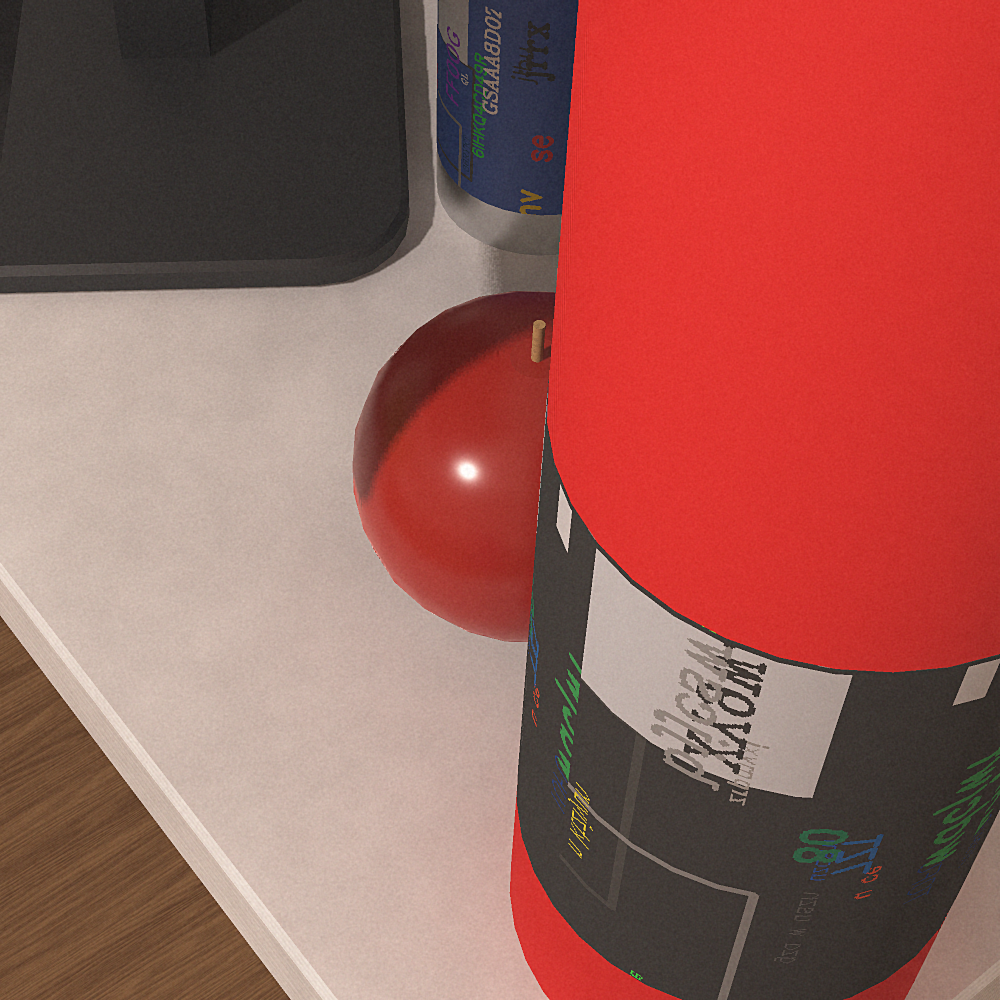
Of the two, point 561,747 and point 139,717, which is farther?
point 139,717

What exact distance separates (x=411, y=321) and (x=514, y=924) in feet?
0.562

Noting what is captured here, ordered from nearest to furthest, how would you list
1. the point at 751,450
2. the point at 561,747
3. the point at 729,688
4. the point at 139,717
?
the point at 751,450 → the point at 729,688 → the point at 561,747 → the point at 139,717

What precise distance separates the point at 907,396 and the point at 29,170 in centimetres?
35.8

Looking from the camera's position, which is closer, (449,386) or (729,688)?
(729,688)

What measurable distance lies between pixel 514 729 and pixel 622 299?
21.2 cm

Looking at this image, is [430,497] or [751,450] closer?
[751,450]

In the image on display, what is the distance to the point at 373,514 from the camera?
16.21 inches

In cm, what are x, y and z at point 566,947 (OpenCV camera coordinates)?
(1.3, 8.5, 36.6)

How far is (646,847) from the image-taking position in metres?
0.314

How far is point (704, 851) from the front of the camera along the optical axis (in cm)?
30.6

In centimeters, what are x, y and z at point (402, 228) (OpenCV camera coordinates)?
(-2.6, -7.2, 51.5)

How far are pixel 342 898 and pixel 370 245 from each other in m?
0.182

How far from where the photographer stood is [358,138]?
530 millimetres

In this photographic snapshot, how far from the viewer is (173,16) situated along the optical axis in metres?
0.536

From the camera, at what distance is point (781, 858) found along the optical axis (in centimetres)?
30.1

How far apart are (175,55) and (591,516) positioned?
325 millimetres

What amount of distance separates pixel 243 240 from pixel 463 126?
6.5 cm

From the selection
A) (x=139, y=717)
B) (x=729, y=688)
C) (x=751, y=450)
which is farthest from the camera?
(x=139, y=717)

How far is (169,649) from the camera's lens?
0.439 metres

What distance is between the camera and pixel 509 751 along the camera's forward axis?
1.398ft

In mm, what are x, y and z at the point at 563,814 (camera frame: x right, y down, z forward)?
(11, 54, 333)

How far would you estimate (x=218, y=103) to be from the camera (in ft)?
1.762
